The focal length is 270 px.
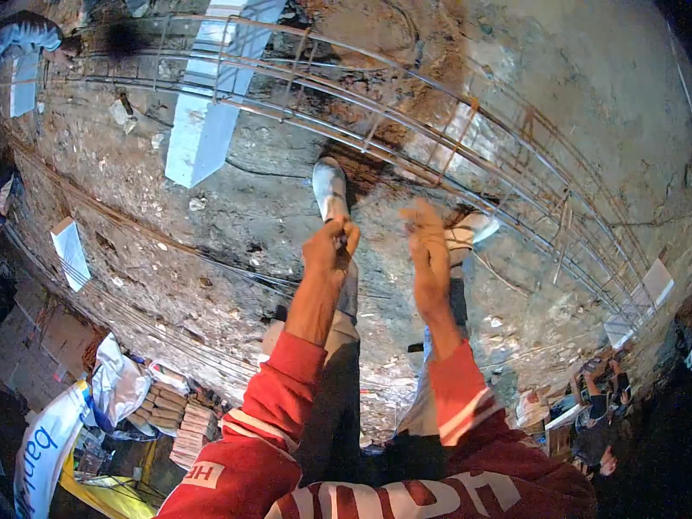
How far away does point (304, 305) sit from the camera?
0.361 meters

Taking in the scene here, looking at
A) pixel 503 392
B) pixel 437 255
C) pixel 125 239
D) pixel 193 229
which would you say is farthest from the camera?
pixel 503 392

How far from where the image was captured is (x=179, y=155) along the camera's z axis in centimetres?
57.6

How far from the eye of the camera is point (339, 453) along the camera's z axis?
17.94 inches

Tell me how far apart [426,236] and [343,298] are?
1.298 ft

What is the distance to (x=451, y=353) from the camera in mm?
351

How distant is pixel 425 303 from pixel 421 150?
55.4 centimetres

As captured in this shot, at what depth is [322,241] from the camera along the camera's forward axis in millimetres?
390

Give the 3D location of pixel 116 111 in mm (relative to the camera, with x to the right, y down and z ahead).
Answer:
(-932, -606, 647)

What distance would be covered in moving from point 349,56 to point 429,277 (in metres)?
0.612

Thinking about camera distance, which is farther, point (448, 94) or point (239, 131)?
point (239, 131)

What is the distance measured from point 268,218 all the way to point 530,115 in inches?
38.25

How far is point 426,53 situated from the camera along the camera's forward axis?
1.784 ft

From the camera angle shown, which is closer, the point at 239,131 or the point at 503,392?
the point at 239,131

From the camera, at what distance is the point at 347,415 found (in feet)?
1.585

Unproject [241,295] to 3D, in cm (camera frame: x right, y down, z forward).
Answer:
(-51.9, 18.4, 125.0)

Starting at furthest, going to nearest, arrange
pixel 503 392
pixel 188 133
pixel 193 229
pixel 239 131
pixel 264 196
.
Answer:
1. pixel 503 392
2. pixel 193 229
3. pixel 264 196
4. pixel 239 131
5. pixel 188 133

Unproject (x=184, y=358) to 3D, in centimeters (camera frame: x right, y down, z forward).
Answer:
(-149.5, 96.0, 204.3)

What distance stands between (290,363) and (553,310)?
1372 millimetres

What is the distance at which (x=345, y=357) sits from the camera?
0.522m

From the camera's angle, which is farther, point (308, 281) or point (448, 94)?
point (448, 94)

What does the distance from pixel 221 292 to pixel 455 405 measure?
125.7cm

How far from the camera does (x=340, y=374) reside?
507mm
